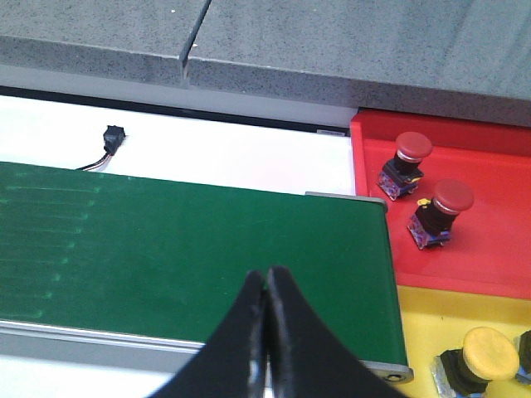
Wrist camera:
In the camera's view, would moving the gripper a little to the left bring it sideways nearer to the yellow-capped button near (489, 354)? no
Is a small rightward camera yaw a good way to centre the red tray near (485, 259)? yes
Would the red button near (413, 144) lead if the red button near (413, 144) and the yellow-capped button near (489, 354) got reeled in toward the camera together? no
